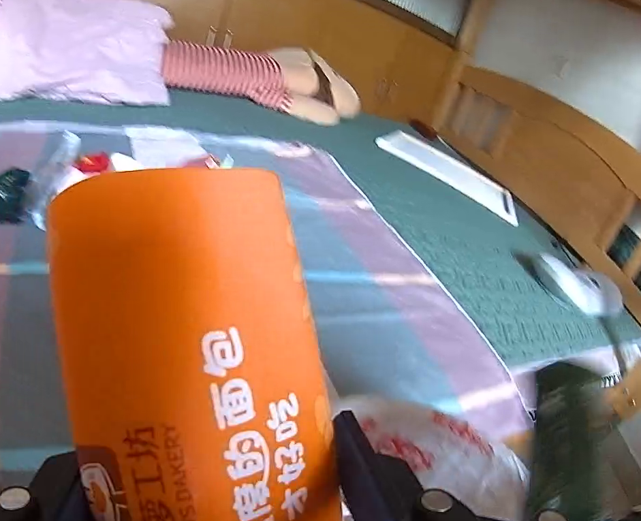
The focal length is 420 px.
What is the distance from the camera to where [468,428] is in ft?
0.920

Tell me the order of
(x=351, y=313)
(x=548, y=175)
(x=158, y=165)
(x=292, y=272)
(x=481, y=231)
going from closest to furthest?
(x=292, y=272) → (x=351, y=313) → (x=158, y=165) → (x=481, y=231) → (x=548, y=175)

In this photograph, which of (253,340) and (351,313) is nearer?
(253,340)

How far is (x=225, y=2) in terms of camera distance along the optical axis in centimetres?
131.8

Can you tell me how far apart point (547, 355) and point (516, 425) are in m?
0.219

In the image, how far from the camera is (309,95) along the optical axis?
1.266 m

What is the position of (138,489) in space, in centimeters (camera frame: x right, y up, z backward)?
(-3.3, -4.4, -6.6)

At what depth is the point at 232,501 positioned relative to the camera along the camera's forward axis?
7.2cm

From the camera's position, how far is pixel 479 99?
5.645 ft

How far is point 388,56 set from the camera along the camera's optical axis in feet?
5.606

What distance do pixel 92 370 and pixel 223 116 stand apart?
3.277 feet

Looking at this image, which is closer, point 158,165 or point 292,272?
point 292,272

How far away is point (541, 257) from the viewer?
855mm

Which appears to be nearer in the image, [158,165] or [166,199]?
[166,199]

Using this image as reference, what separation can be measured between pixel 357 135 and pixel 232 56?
457 millimetres

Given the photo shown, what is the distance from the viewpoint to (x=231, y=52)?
3.895ft

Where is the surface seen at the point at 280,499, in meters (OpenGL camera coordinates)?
(-0.007, -0.051, -0.080)

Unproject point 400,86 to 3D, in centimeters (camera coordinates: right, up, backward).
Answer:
(40.4, 80.6, -182.2)

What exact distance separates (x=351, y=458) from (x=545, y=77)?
1821 millimetres

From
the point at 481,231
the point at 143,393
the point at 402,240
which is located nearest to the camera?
the point at 143,393

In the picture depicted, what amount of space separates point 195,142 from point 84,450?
75.5 centimetres

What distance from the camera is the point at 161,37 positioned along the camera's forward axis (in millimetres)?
986

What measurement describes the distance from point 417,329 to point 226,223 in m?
0.457
